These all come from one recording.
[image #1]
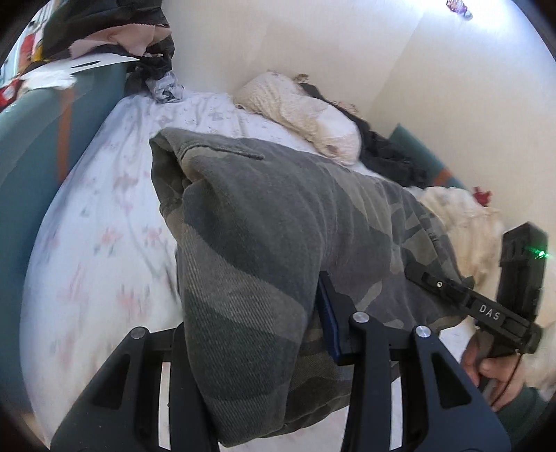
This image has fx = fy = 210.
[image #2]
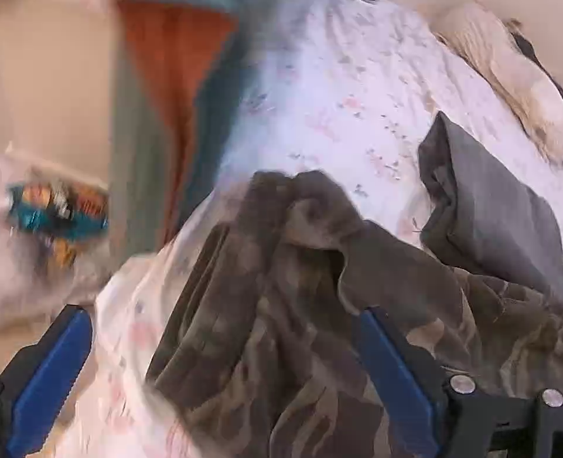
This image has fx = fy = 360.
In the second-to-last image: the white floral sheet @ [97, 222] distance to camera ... 10 inches.
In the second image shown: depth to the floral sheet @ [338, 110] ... 17 inches.
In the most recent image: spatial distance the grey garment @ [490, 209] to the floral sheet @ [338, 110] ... 9 inches.
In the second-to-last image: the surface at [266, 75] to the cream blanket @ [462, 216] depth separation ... 15 inches.
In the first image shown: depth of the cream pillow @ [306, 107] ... 31 inches.
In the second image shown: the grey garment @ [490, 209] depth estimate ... 15 inches.
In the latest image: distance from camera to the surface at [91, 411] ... 8 inches.
